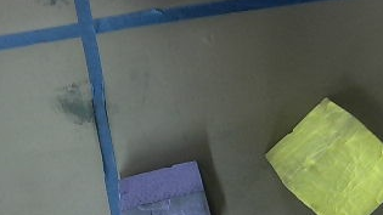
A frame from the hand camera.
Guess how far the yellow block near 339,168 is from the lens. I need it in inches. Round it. About 14 in
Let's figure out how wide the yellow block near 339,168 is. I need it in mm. About 78 mm
